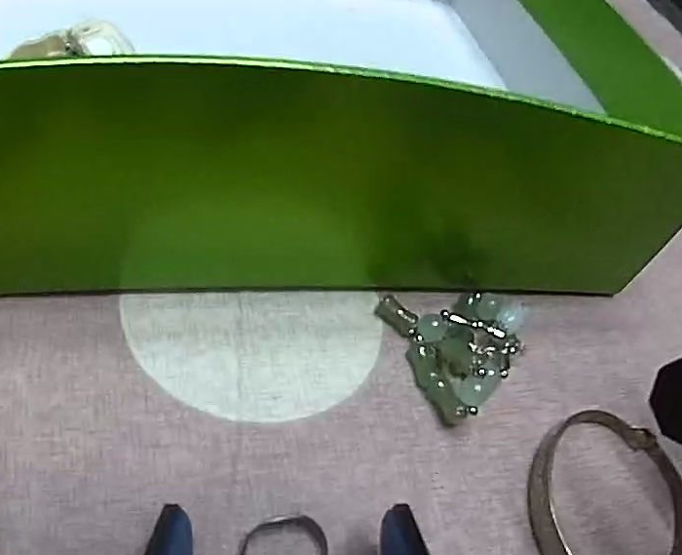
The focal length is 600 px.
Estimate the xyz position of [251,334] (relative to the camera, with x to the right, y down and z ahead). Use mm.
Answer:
(-24, 15, 157)

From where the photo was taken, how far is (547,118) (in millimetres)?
128

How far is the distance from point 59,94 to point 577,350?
0.546ft

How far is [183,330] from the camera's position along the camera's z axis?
152 mm

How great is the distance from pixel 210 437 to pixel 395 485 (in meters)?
0.047

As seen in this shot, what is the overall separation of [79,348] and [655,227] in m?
0.174

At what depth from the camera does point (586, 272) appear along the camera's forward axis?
0.622 ft

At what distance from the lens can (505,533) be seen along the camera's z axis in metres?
0.142

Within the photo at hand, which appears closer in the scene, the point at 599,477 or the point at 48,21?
the point at 599,477

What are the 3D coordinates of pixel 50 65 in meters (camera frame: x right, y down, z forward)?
(-0.050, -0.039, 0.093)

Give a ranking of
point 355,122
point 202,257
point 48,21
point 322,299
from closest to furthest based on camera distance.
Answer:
point 355,122
point 202,257
point 322,299
point 48,21

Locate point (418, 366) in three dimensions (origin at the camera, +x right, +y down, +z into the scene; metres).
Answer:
(0.021, 0.024, 0.163)

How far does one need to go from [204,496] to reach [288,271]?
0.207 feet

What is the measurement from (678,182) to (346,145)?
10.2 cm

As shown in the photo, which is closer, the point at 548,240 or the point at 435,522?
the point at 435,522

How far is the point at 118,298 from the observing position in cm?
15.2

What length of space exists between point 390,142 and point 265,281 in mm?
55

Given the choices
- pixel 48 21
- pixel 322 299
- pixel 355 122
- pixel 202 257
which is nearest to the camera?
pixel 355 122

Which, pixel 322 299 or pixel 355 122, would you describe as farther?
pixel 322 299

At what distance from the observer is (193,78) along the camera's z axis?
0.340 feet

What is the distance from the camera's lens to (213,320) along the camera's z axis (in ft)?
0.512

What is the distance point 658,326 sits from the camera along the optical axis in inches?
8.20

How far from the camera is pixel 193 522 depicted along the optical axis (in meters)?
0.123
